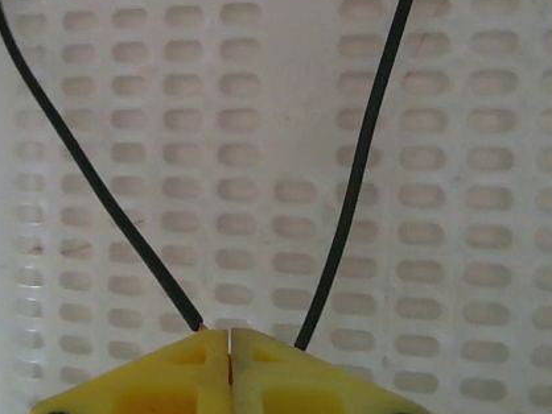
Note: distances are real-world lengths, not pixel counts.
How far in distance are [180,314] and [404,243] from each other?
63mm

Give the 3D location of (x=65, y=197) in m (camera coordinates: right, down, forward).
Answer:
(-0.061, -0.003, 0.146)

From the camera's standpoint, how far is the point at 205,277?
0.467 feet

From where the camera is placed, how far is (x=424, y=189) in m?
0.133

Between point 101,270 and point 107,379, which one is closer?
point 107,379

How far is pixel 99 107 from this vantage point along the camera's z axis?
14.2 cm

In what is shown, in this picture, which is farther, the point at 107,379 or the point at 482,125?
the point at 482,125

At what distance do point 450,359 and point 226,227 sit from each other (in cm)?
6.5

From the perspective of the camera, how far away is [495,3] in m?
0.126

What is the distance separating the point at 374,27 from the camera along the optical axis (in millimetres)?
130

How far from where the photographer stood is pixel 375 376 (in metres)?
0.139

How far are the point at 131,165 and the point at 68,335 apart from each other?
0.054 metres

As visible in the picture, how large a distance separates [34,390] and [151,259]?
5.6cm

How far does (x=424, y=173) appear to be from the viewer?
0.132m

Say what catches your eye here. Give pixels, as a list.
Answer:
- black cable [371,116]

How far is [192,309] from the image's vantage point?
143 millimetres

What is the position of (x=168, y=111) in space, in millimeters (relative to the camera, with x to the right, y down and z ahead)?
(-30, -26, 139)
